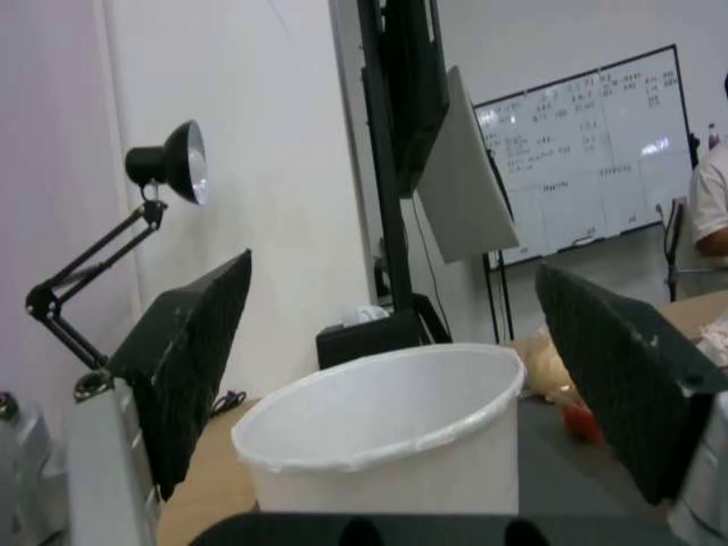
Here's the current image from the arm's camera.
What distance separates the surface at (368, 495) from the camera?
20.1cm.
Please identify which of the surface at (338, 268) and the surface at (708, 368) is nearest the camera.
The surface at (708, 368).
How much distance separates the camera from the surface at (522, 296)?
290.2cm.
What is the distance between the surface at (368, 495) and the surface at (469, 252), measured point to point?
187.4cm.
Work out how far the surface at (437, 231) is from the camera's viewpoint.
206.0cm.
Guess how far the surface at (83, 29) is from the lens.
84.6cm.
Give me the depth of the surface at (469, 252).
197.7cm.
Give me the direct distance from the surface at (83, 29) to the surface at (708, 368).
113.9cm.
